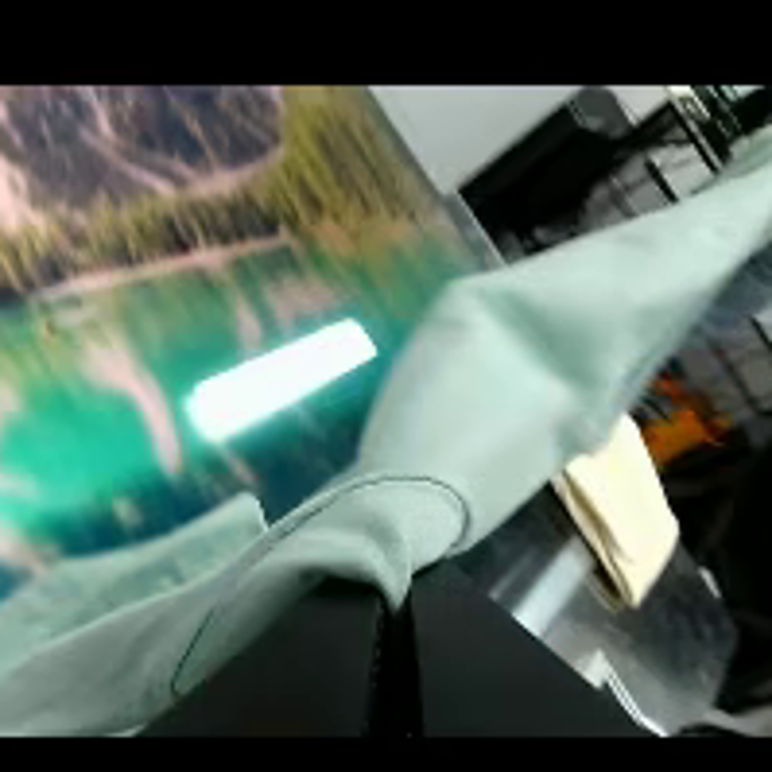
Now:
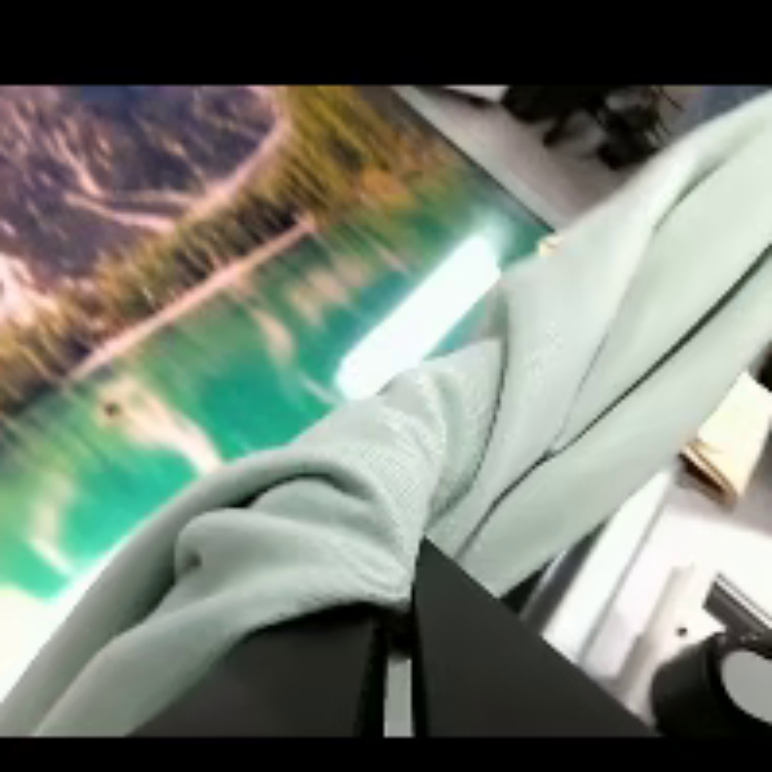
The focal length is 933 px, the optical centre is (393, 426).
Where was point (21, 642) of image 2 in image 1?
out of view
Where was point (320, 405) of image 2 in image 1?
hidden
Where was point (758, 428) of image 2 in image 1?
[663, 549]
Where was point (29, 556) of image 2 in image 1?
out of view
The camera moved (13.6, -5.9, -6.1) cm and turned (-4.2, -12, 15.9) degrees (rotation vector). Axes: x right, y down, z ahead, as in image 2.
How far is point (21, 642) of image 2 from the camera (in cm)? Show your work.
In image 1: out of view, so can't triangulate
Estimated depth: about 65.3 cm
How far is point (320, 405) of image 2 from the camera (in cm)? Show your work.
In image 1: hidden, so can't triangulate
Estimated depth: about 87.4 cm
